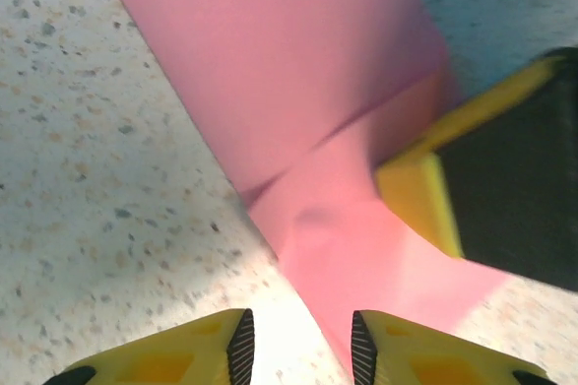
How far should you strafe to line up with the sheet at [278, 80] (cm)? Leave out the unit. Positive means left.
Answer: 0.9
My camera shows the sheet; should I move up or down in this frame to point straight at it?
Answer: up
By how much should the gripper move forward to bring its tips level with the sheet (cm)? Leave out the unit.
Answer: 6.8
